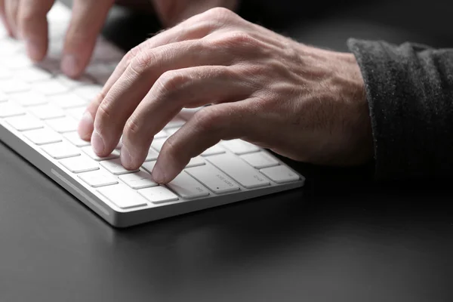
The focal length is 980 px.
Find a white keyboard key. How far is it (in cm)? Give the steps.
Pixel: (238, 171)
Endpoints: (209, 156), (268, 185)
Apparent size = sqrt((268 - 209)**2 + (185 - 156)**2) = 66 px
Physical size ~ 3.4 cm
Depth = focal length * physical size / apparent size = 980 * 3.4 / 66 = 50.5 cm
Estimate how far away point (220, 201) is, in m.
0.485
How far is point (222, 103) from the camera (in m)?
0.506
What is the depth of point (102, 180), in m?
0.472
